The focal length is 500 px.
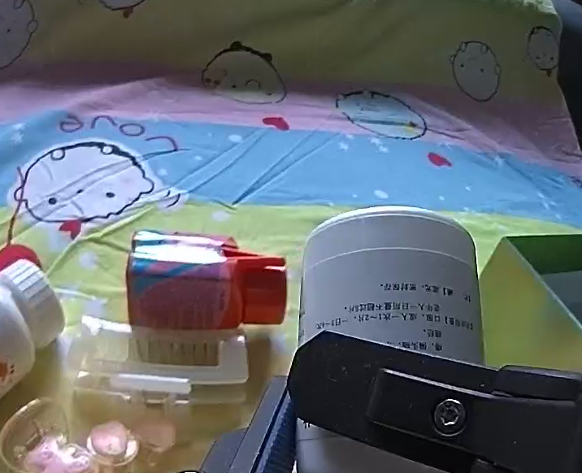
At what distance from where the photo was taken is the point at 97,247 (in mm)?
294

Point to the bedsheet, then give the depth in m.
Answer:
(159, 128), 0.419 m

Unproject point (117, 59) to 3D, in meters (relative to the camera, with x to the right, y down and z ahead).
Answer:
(-0.192, -0.186, 0.492)

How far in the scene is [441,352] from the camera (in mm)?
99

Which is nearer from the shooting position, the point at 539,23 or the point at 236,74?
the point at 236,74

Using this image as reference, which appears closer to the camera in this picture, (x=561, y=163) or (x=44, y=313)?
(x=44, y=313)

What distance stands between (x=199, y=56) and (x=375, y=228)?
47.6 cm

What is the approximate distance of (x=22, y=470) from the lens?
0.157 m

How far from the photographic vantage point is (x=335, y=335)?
9.3cm

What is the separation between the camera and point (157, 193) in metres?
0.347

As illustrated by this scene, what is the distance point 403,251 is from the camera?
10.6 centimetres

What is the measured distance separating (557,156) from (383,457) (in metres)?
0.629

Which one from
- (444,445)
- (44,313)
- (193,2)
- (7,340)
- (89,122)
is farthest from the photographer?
(193,2)

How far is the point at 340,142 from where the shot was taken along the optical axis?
0.465 metres

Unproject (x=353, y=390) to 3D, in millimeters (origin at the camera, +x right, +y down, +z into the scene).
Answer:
(11, 27, 85)

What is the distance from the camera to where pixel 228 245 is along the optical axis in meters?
0.252

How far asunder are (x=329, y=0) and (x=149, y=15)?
0.212 meters

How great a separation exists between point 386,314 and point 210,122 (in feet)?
1.243
